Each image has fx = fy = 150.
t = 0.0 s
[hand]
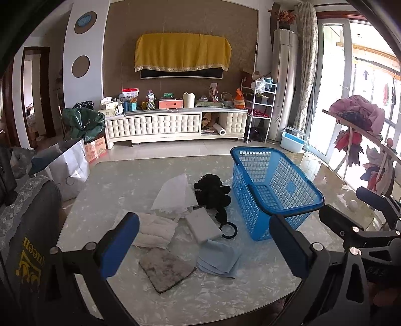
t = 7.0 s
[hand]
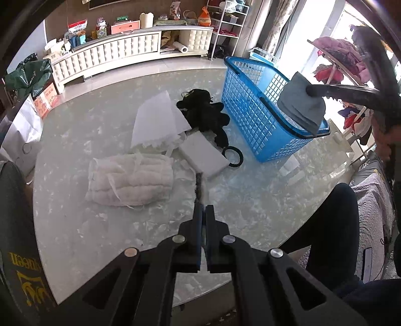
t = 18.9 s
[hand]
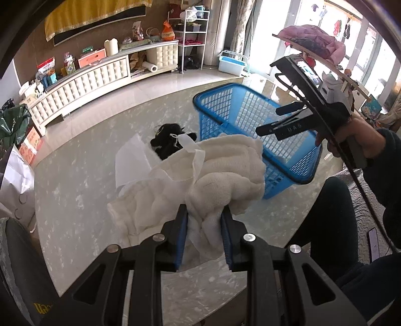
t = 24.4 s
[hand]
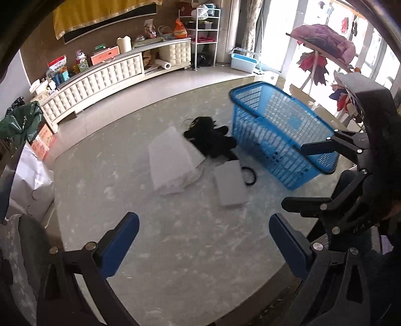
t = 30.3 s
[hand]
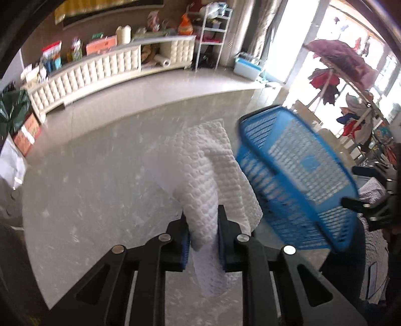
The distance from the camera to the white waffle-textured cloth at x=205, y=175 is 109 mm.
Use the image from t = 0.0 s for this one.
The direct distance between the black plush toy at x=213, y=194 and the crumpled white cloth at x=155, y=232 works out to 180 mm.
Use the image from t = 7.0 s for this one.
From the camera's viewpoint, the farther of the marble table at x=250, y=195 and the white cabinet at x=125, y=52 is the white cabinet.
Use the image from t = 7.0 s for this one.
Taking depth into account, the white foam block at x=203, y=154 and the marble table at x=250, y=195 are 121 mm apart.
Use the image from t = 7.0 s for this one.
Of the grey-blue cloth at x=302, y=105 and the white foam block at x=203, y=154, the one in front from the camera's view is the grey-blue cloth.
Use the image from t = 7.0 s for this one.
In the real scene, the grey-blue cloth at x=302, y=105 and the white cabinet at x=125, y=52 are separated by 1594 mm, point to point.
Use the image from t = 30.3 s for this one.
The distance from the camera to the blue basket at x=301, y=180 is 308 mm.
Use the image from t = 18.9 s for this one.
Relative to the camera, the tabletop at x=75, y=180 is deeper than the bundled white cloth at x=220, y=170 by 173 mm.
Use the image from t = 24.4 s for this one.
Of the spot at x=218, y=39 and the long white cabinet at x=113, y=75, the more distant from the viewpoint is the spot at x=218, y=39.
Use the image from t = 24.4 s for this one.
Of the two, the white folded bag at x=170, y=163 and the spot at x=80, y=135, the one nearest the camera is the white folded bag at x=170, y=163.
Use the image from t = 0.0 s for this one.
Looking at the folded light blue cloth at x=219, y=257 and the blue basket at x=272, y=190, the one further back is the blue basket.
